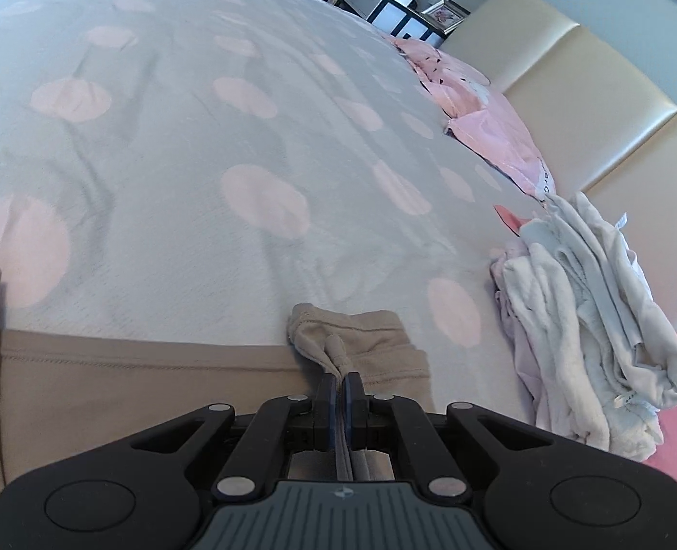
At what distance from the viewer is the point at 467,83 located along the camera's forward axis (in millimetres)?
810

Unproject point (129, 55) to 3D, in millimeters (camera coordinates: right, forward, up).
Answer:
(-208, 267, 224)

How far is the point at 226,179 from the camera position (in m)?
0.245

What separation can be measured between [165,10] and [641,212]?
1.085 m

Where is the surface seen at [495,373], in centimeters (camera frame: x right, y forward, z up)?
(14.1, 29.2, -8.7)

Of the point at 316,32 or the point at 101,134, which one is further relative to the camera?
the point at 316,32

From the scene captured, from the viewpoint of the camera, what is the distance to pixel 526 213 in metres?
0.659

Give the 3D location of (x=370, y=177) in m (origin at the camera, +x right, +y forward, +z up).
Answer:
(0.032, 0.359, 0.100)

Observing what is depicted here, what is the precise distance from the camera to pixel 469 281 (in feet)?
1.156

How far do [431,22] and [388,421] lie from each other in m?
1.682

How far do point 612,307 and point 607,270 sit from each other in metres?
0.034

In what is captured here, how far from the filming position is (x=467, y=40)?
3.793 ft

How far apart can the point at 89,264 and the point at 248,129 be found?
19.3 cm

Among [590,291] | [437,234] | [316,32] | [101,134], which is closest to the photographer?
[101,134]

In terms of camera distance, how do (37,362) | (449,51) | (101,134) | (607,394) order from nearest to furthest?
(37,362), (101,134), (607,394), (449,51)

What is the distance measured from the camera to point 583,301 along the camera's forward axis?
275 mm

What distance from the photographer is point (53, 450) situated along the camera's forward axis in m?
0.096

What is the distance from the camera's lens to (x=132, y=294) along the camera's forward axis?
0.160 m

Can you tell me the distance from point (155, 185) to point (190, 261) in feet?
0.204

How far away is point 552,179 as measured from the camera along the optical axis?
84.6 cm

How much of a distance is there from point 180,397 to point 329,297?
0.118 m

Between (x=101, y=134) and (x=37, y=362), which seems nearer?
(x=37, y=362)

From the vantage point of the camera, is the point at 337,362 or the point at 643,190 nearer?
the point at 337,362
